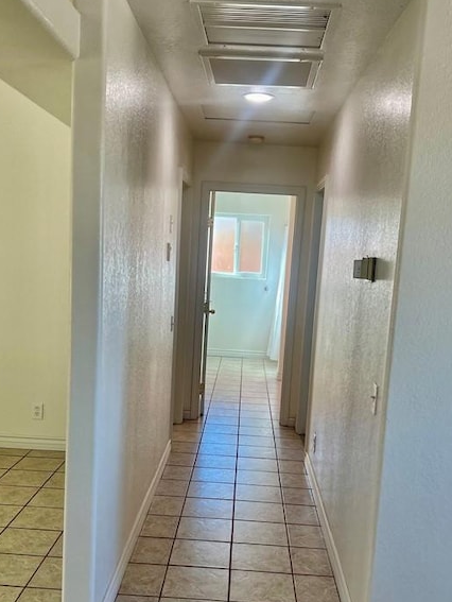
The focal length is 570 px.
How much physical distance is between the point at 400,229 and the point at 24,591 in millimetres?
2054

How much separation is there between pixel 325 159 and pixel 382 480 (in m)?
2.79

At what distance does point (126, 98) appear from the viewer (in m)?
2.20

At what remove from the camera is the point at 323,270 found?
385 centimetres

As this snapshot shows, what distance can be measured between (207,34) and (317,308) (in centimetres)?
209

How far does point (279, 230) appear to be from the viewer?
26.7ft

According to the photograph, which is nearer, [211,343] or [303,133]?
[303,133]

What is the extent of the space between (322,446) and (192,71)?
84.4 inches

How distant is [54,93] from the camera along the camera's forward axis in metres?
2.29

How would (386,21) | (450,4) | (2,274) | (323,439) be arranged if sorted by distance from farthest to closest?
(2,274), (323,439), (386,21), (450,4)

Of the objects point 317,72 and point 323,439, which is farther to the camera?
point 323,439

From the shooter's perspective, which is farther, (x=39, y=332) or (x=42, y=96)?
(x=39, y=332)

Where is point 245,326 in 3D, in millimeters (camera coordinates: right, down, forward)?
(284, 380, 8220)

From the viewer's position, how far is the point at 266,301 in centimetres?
820

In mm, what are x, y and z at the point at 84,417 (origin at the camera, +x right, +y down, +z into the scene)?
(-485, 401, 1913)

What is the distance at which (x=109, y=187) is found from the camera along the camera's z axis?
1.97 metres

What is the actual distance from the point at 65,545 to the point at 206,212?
3.31 m

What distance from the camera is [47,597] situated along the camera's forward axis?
2243mm

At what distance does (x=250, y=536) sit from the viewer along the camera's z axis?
2.86 m

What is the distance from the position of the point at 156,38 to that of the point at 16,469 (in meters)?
2.66

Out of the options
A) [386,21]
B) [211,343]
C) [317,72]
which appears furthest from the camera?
[211,343]

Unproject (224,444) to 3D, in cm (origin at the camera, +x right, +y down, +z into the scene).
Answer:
(-1, 112, 434)

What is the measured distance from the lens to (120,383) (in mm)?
2299
